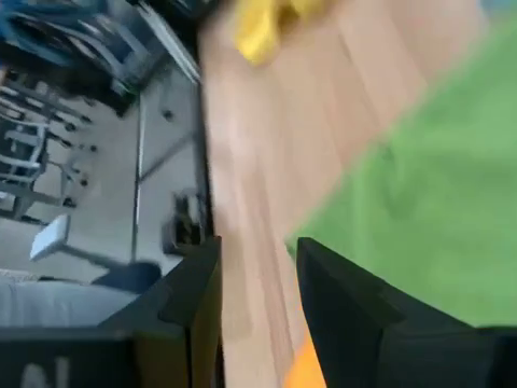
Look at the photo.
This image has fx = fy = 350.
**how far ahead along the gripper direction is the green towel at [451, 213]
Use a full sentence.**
Along the tool axis, the green towel at [451, 213] sits beyond the tool tip by 0.127 m.

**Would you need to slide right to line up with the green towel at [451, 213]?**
yes

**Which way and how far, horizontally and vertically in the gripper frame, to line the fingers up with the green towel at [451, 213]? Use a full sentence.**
To center the green towel at [451, 213] on the tool axis, the gripper moves 0.141 m to the right and 0.042 m down.

